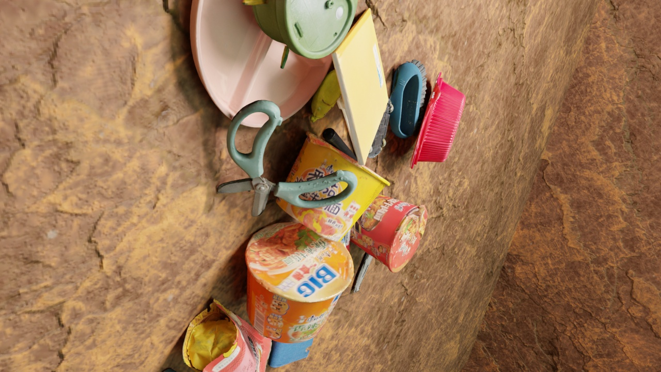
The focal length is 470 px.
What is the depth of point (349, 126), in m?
0.764
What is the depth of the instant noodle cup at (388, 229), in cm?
91.4
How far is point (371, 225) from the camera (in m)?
1.033
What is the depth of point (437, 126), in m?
0.880
